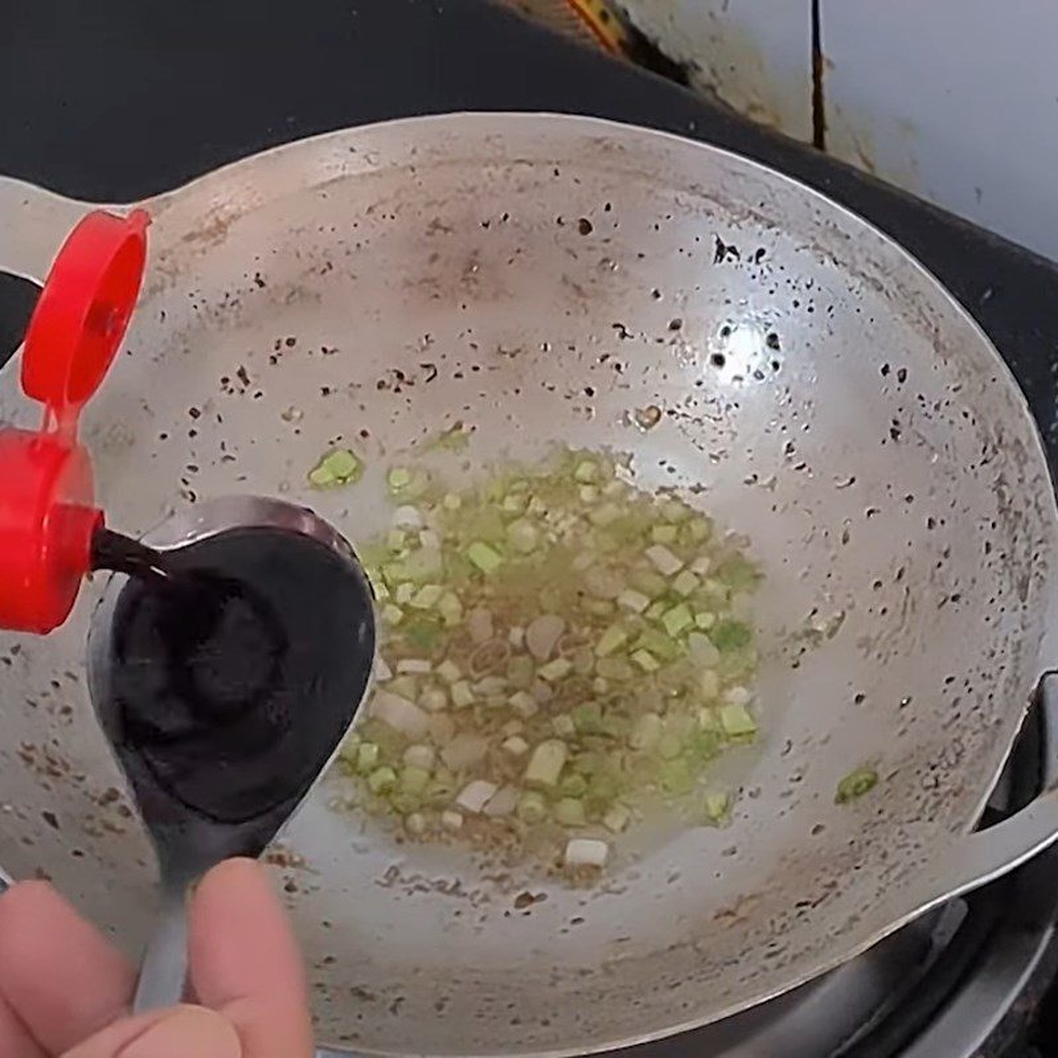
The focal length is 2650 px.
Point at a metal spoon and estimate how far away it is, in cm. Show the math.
Position in the image: (228, 739)
Endpoints: (148, 1009), (271, 501)
Span in the image = √((271 − 148)² + (1009 − 501)²) = 523 px
Actual span ≈ 8.0 cm
Distance = focal length × actual span ÷ span in the image = 2650 × 8.0 ÷ 523 = 40.5 cm
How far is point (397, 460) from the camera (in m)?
0.488
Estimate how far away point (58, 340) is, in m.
0.373
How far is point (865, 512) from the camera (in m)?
0.457
